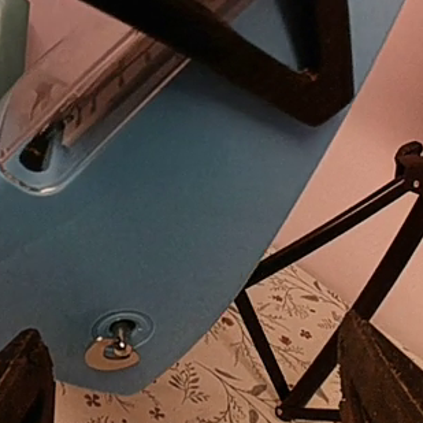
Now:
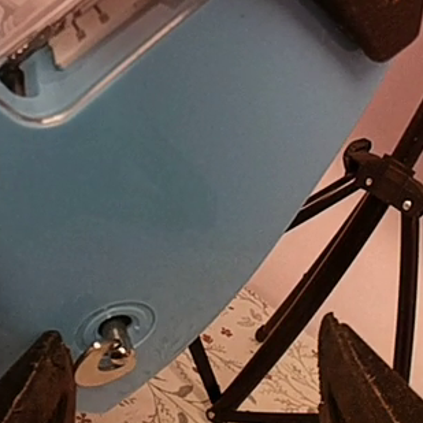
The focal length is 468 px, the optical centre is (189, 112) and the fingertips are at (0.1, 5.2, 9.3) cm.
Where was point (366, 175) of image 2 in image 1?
[413, 178]
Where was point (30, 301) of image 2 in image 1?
[56, 311]
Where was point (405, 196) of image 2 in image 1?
out of view
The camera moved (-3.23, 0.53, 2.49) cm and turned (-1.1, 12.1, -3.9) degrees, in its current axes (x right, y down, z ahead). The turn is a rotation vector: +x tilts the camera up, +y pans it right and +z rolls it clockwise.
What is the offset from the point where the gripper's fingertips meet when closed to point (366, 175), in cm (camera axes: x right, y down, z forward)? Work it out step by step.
Match in image 1: (413, 178)
Lens distortion: too large to triangulate
Depth ≈ 29.4 cm
Right of the camera ≈ 11.7 cm
Down from the camera ≈ 4.2 cm
Offset = (right, down, depth) - fingertips = (11.7, 4.2, 29.4) - (0.1, 5.2, 9.3) = (11.6, -1.0, 20.1) cm
If I closed now, would that point be between the fingertips? no
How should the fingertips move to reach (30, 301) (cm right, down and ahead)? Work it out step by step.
Match in image 1: (56, 311)
Lens distortion: large, but it mostly cancels out here
With the camera's turn undone = (56, 311) rotated by (1.1, -12.1, 3.9) degrees = (-72, 304)
Disparity in x = -72 - 30 = -102 px
Pixels from centre = -72 - 189 = -261 px
Depth = (focal length · move right - pixels from centre · move ahead) / disparity = (468 · (-3.23) - (-261) · 2.49) / (-102) = (-1511.64 - (-649.89)) / (-102) = -861.75 / (-102) = 8.4 cm
Right of the camera ≈ -3.2 cm
Down from the camera ≈ 3.8 cm
Offset = (right, down, depth) - fingertips = (-3.2, 3.8, 8.4) - (0.1, 5.2, 9.3) = (-3.3, -1.4, -0.9) cm
If I closed now, would that point be between the fingertips? maybe
